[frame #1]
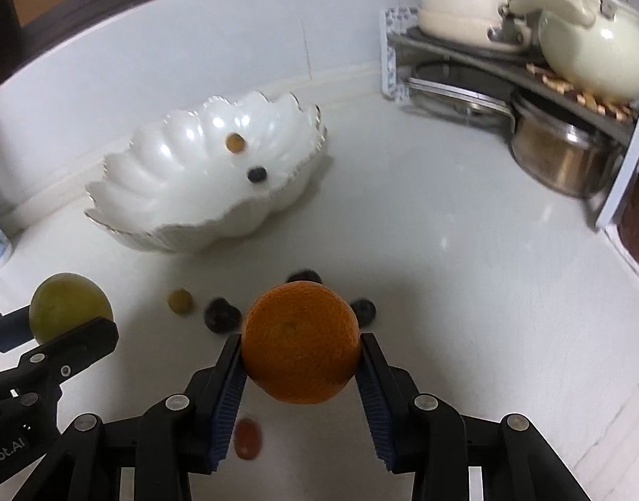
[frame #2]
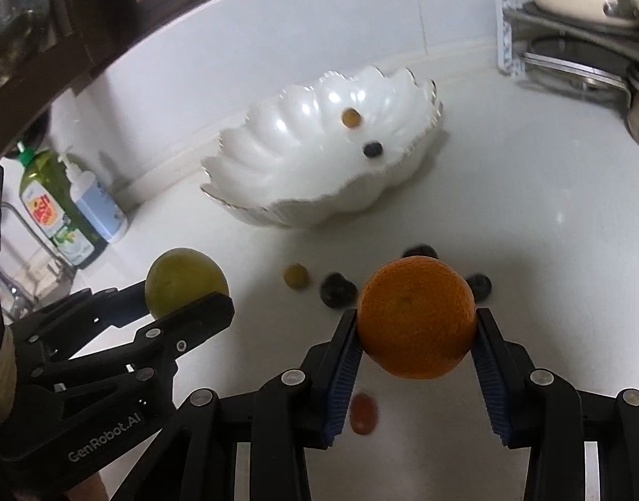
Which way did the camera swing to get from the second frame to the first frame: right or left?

right

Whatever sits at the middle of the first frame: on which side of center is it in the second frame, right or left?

right

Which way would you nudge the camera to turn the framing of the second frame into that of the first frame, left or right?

right

